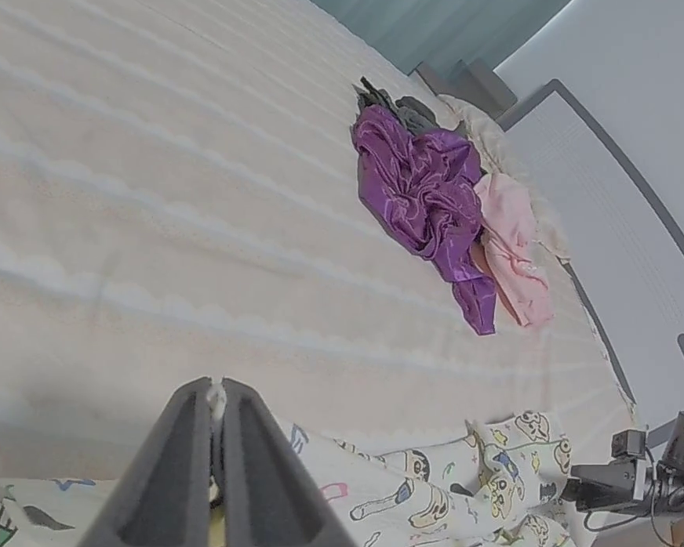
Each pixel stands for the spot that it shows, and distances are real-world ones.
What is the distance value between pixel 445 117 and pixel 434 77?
510 mm

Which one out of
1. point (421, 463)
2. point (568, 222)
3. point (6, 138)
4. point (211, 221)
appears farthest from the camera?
point (568, 222)

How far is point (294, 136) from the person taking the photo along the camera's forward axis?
1.569 ft

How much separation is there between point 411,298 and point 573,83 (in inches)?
73.17

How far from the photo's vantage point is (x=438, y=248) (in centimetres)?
57.9

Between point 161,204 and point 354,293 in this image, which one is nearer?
point 161,204

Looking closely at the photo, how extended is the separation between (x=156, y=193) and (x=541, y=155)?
1899 millimetres

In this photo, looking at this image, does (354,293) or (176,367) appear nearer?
(176,367)

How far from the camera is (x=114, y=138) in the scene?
257 mm

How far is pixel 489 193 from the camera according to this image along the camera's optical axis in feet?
2.406

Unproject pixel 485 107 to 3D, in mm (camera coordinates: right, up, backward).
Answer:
(723, 753, -1887)

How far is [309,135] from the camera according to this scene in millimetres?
512

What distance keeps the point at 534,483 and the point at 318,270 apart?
31.8 cm

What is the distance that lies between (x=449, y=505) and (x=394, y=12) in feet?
5.685

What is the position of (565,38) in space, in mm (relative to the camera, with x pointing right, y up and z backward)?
(1176, 1055, -1758)

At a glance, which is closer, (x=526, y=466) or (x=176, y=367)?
(x=176, y=367)

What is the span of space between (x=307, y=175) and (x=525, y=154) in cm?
169.9

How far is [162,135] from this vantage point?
0.983 feet

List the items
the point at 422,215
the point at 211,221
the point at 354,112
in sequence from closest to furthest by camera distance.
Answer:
the point at 211,221, the point at 422,215, the point at 354,112

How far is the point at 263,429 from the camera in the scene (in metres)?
0.080

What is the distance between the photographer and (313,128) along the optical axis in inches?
20.80

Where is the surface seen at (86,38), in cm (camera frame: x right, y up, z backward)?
(-22.7, 21.3, -27.9)

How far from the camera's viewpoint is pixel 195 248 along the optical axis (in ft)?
0.897
